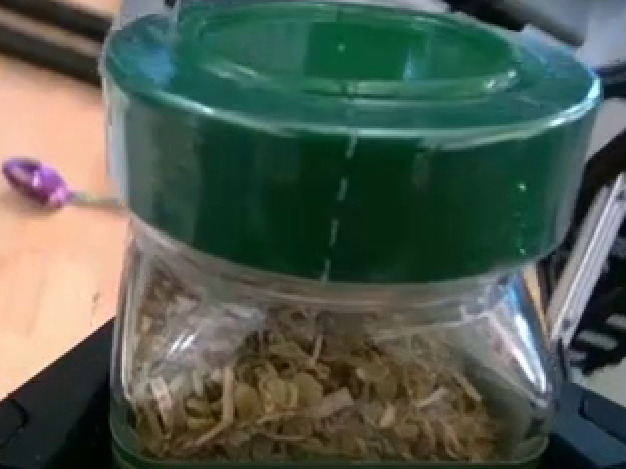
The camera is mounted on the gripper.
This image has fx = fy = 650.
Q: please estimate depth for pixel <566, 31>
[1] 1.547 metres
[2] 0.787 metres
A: 2
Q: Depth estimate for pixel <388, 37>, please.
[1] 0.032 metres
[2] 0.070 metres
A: 2
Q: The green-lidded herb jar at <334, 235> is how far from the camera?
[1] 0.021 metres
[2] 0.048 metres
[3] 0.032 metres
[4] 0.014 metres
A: 2
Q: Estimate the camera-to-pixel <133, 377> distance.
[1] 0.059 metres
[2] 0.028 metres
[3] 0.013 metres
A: 1
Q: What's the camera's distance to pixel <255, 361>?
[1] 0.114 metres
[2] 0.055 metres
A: 2
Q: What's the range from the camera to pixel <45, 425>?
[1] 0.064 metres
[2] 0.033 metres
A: 1
